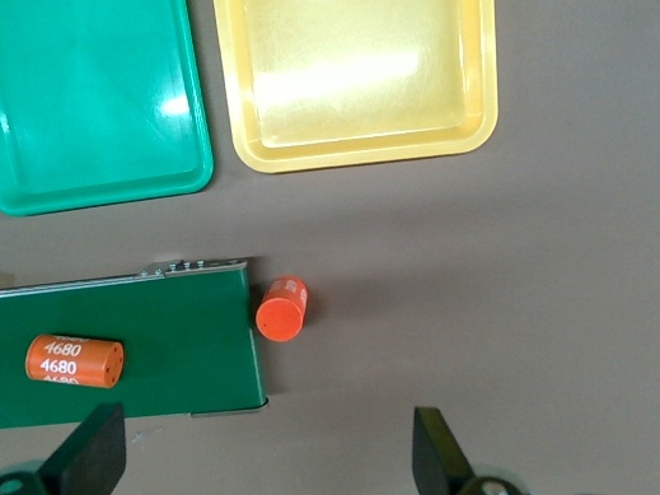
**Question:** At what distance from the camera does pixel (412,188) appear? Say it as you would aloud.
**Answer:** fifty-three centimetres

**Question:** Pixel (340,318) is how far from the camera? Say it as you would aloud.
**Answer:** fifty-six centimetres

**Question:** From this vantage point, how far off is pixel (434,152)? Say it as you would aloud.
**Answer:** fifty-one centimetres

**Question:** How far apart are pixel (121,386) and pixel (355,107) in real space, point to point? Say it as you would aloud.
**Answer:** thirty-eight centimetres

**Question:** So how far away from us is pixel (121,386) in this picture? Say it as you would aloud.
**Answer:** fifty-one centimetres

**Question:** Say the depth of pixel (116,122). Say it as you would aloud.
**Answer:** fifty-two centimetres

